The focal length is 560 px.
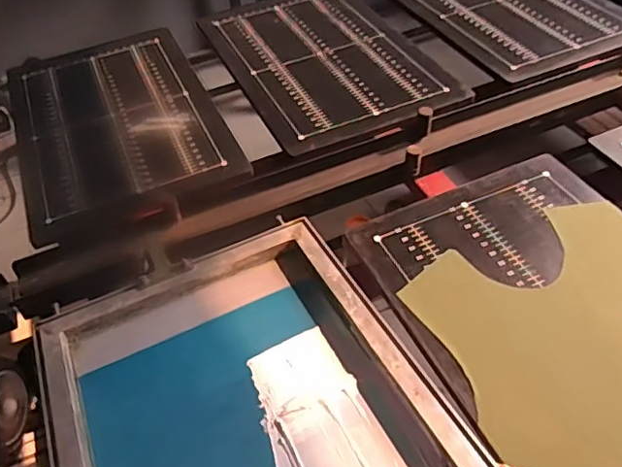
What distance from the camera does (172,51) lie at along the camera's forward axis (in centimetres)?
122.9

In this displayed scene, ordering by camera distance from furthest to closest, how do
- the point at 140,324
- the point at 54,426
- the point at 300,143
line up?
the point at 300,143
the point at 140,324
the point at 54,426

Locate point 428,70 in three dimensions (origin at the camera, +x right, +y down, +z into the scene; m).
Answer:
(0.235, -0.334, 1.151)

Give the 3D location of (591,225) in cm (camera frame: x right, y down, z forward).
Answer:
(40.3, -1.3, 85.1)

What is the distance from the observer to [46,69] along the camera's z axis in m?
1.211

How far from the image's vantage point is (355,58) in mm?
1181

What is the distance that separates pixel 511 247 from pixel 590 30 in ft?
2.134

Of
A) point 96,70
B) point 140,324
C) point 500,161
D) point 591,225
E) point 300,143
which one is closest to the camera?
point 140,324

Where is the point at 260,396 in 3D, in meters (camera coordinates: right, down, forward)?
(-0.063, 0.193, 0.672)

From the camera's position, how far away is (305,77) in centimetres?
115.3

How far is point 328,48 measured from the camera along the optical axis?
1.206m

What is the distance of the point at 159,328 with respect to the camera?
0.741 meters

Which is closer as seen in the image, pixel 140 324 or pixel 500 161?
pixel 140 324

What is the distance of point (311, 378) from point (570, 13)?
1054mm

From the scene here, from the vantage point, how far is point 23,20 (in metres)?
2.012

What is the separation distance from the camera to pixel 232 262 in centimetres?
80.8

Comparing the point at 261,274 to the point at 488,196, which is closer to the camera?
the point at 261,274

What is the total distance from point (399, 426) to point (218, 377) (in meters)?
0.222

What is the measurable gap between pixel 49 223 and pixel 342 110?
1.888 feet

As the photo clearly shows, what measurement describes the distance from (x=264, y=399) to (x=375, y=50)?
82.5 cm

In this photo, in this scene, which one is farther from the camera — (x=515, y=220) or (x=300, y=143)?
(x=300, y=143)

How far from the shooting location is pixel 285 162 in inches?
39.25

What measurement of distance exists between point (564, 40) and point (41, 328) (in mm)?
1132
